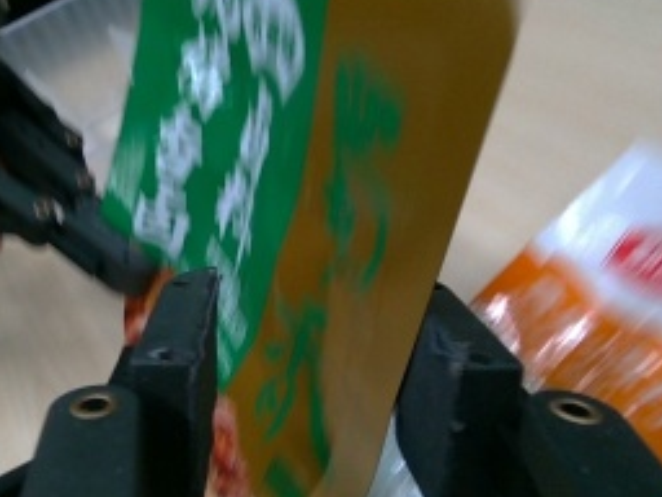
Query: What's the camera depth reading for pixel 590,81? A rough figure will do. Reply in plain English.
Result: Around 38 cm.
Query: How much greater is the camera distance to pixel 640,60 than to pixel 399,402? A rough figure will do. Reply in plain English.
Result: Looks like 29 cm.
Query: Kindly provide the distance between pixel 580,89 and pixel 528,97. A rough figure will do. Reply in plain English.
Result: I'd say 3 cm.
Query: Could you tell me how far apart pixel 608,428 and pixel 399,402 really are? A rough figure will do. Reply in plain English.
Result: Just about 3 cm.
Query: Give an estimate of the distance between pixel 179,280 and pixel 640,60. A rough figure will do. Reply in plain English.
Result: Somewhere around 39 cm.
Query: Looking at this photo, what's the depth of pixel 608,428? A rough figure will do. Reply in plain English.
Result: Somewhere near 7 cm.
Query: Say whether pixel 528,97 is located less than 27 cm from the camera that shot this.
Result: no
